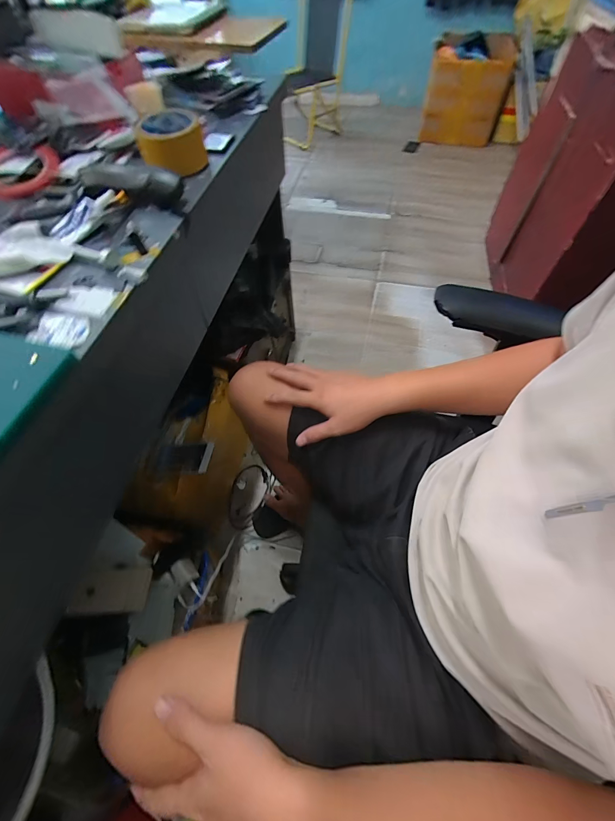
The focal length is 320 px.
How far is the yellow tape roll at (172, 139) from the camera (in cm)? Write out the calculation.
Endpoints: (136, 143), (204, 143)
True span ≈ 10.5 cm
Span in pixels = 204 − 136 = 68 px
Distance from the camera = focal length × true span / span in pixels = 320 × 10.5 / 68 = 49.4 cm
